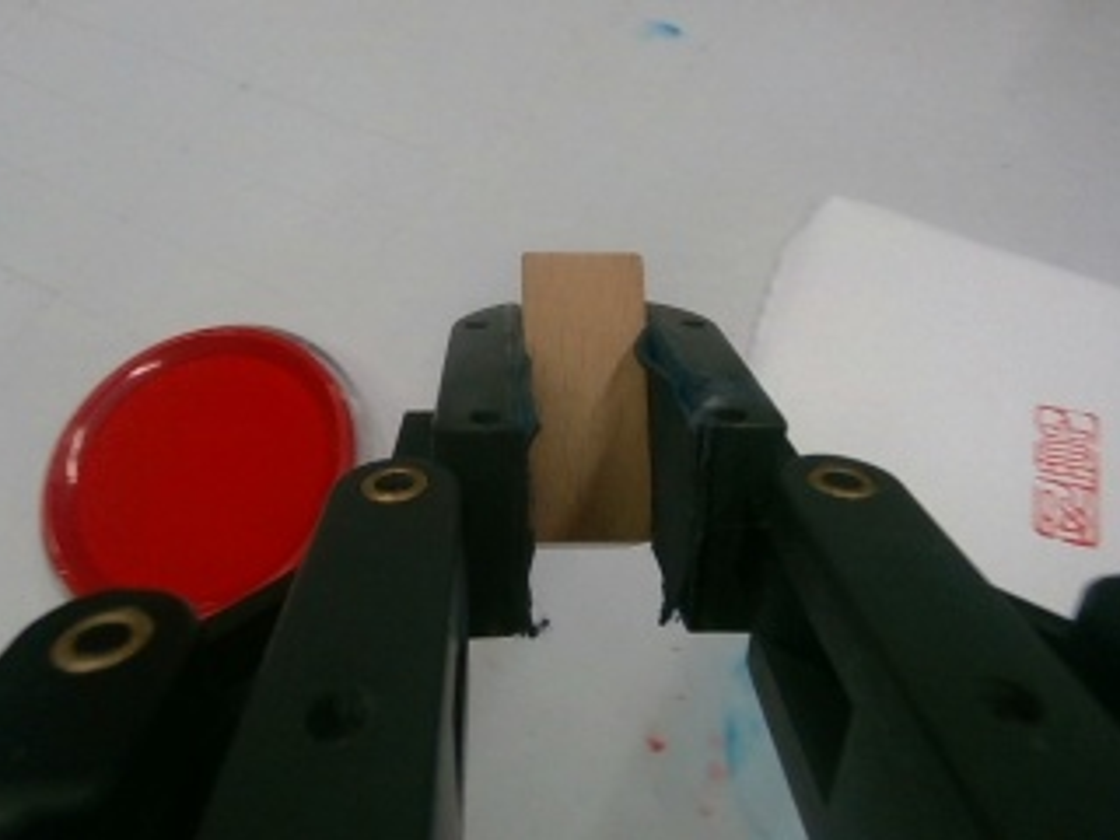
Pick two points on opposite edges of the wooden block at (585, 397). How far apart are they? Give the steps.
Physical span: about 3.9 cm
Edges: (581, 258), (591, 542)
Apparent span = sqrt((591 - 581)^2 + (542 - 258)^2) = 284 px
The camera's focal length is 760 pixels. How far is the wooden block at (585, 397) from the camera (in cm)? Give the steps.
Depth = focal length * physical span / apparent span = 760 * 3.9 / 284 = 10.4 cm
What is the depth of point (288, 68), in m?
0.25
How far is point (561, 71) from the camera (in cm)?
23.7
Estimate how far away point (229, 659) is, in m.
0.07
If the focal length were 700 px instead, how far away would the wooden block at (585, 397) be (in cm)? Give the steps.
Depth = focal length * physical span / apparent span = 700 * 3.9 / 284 = 9.6 cm
